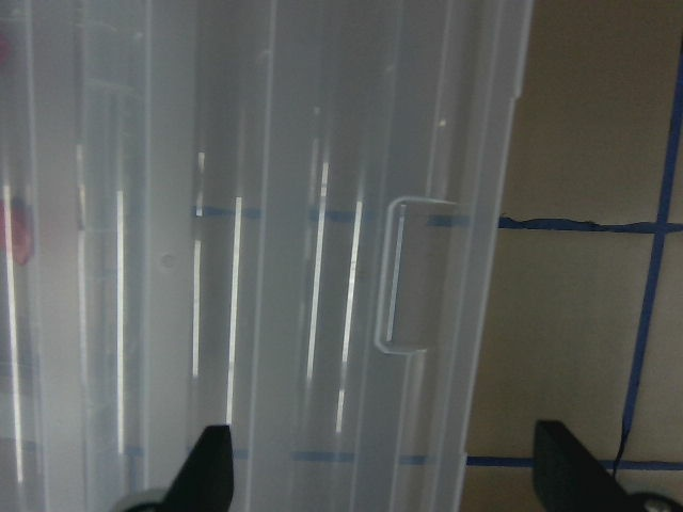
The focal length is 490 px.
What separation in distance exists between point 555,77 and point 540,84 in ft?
0.045

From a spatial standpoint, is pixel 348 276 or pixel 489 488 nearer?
pixel 348 276

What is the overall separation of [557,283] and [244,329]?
0.963 ft

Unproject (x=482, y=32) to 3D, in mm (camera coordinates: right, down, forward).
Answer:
(113, -185, 413)

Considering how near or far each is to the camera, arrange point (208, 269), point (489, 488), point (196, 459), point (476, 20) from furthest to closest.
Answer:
point (489, 488) > point (208, 269) > point (476, 20) > point (196, 459)

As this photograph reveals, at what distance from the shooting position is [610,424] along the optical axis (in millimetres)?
482

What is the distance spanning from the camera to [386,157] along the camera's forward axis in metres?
0.433

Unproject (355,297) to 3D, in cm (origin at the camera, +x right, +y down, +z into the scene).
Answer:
(0.7, 4.1, 45.7)

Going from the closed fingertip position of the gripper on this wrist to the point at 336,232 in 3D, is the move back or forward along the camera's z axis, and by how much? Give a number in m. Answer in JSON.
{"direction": "forward", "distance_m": 0.286}

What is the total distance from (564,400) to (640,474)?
0.117 metres

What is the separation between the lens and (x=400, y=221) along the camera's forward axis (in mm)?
444

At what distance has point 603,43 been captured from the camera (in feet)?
1.358

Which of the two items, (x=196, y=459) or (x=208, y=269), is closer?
(x=196, y=459)

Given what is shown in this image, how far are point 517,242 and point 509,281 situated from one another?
0.119ft

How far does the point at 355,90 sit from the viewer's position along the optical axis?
0.422m

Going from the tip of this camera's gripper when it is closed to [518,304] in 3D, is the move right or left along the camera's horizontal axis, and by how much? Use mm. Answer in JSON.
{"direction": "right", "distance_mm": 147}

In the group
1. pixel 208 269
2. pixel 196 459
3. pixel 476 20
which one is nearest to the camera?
pixel 196 459

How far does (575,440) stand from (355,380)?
0.353 m

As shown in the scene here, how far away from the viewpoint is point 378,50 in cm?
41.5

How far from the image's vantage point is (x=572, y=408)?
479mm

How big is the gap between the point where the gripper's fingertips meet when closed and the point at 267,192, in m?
0.313

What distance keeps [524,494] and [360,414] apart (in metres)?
0.188

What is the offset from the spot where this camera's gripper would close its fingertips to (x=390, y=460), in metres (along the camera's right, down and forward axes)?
(0.031, 0.146, 0.330)

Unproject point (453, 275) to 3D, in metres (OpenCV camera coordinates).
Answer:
(0.096, 0.021, 0.453)

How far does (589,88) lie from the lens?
42.1 cm

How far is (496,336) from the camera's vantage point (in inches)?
18.29
